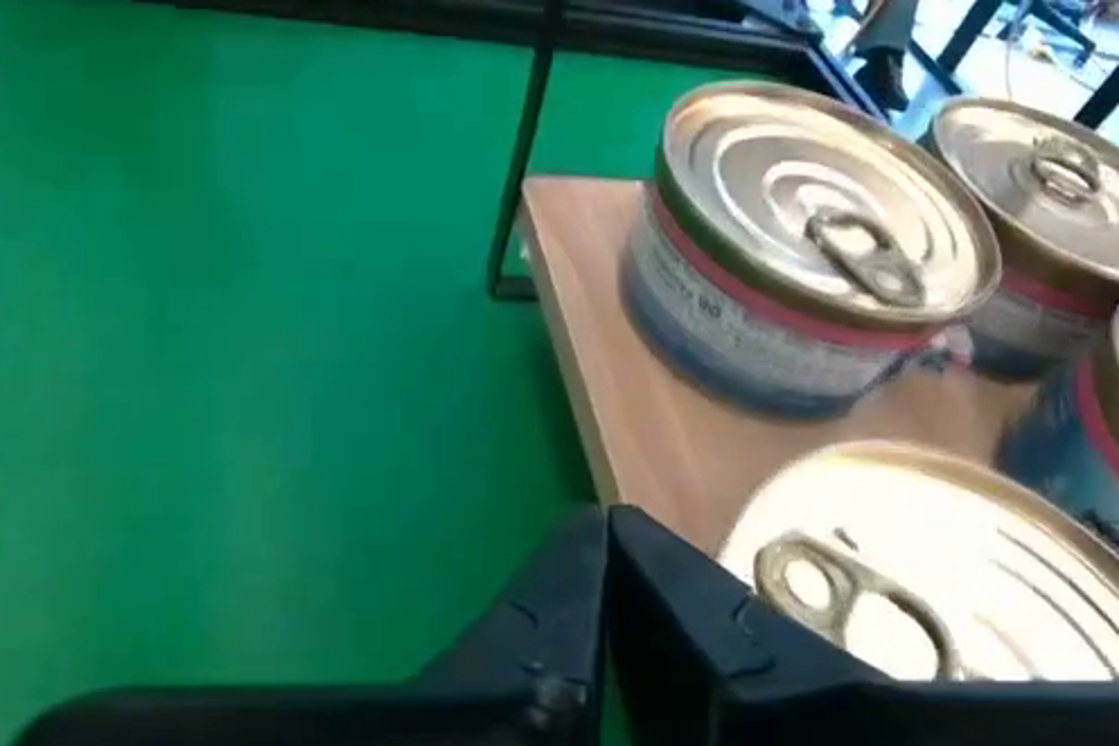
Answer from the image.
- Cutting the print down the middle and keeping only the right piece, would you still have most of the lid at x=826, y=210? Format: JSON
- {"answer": "yes"}
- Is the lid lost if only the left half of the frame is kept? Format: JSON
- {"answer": "yes"}
